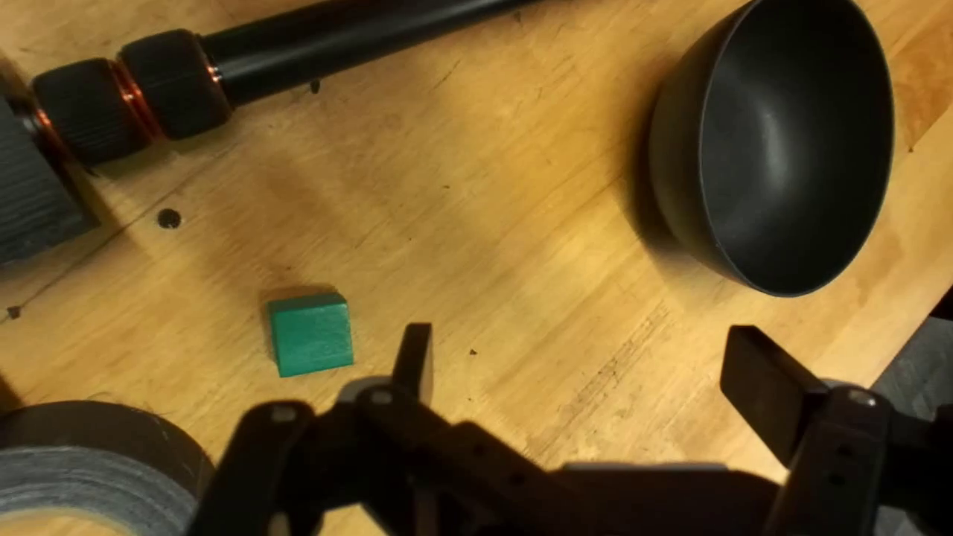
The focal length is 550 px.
> Does the green block measure less than 2 cm from side to side?
[A] No [B] Yes
A
> At what distance from the camera does the black bowl appear?
[A] 36.4 cm [B] 17.5 cm
A
> Say the depth of the green block.
[A] 12.3 cm [B] 25.3 cm
B
> How far is the black bowl at (797,141) to the green block at (313,339)?
[A] 18.3 cm [B] 33.2 cm
B
